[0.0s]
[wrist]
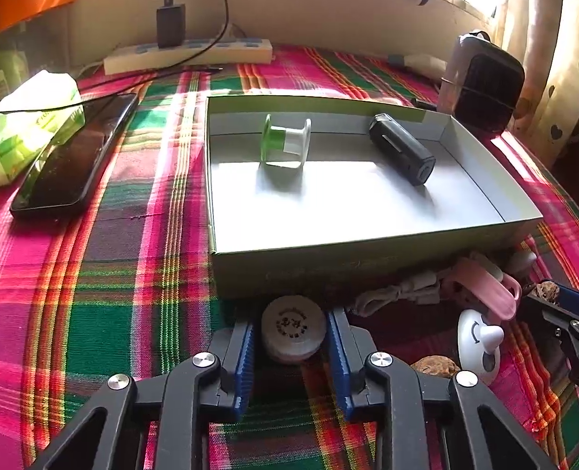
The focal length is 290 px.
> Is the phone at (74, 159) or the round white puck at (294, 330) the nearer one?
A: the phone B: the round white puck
B
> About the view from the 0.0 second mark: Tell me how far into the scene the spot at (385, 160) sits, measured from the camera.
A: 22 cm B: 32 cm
A
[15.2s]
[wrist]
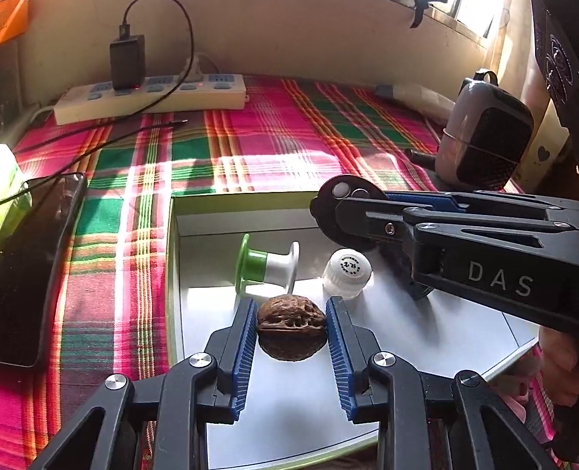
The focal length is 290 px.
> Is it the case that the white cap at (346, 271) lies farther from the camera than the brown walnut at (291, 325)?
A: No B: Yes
B
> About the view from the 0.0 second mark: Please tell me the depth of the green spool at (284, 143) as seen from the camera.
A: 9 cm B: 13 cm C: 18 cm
C
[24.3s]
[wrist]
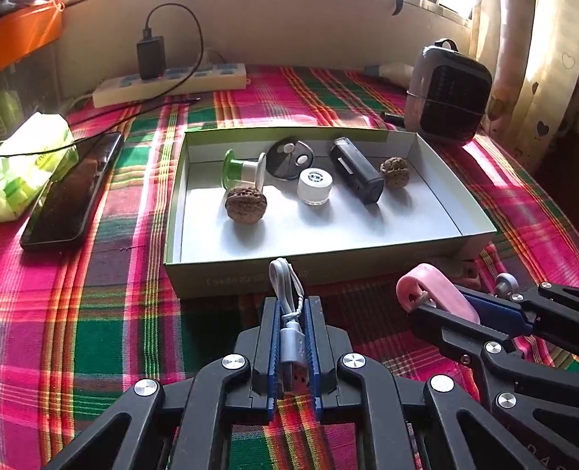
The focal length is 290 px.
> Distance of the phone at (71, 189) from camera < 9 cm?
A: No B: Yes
A
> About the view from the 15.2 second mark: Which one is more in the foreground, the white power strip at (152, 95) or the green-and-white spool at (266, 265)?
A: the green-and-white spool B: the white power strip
A
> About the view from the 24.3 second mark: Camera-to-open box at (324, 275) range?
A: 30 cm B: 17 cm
B
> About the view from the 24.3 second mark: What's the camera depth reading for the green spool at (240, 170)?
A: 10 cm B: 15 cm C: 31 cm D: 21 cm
D
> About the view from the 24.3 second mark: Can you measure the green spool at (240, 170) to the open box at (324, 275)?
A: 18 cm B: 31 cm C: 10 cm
C
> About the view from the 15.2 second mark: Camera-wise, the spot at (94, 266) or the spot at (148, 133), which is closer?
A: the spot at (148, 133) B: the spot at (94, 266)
B
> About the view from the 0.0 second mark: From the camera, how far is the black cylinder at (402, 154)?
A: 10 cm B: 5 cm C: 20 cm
C
